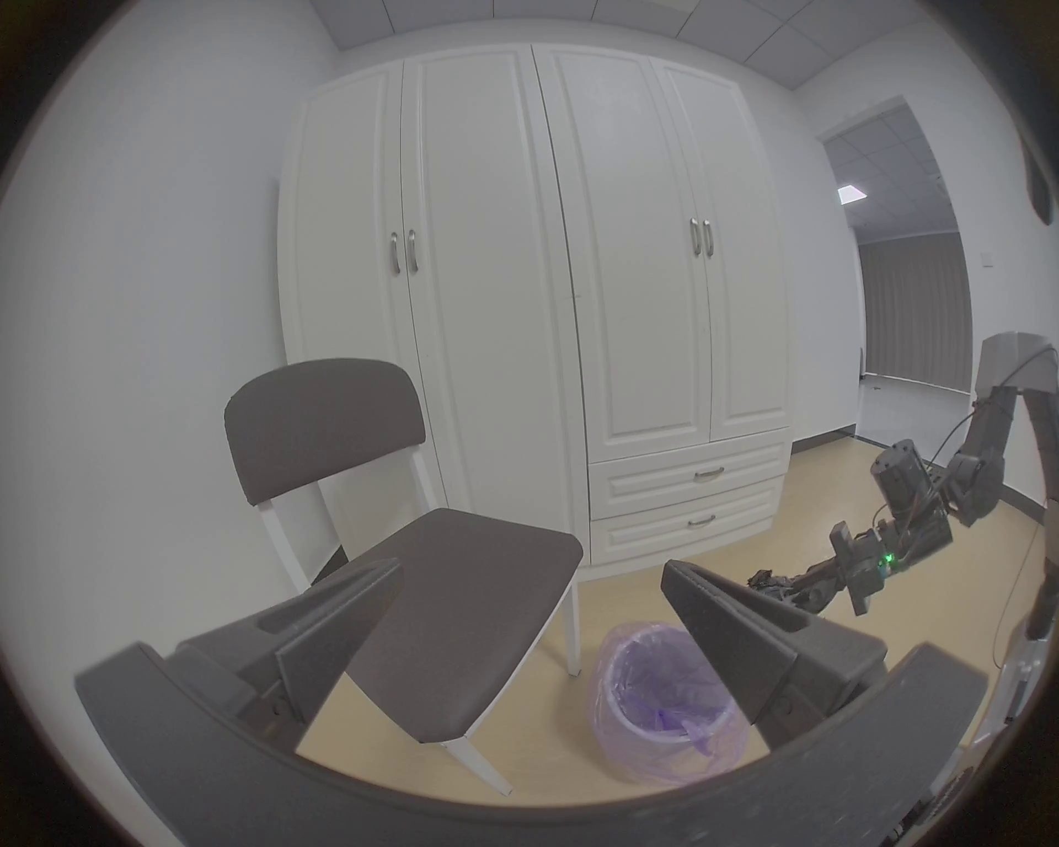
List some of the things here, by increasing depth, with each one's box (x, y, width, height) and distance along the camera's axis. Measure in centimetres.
- dark brown chair: [224, 359, 359, 436]; 37.1 cm
- white wardrobe: [278, 44, 512, 534]; 63.6 cm

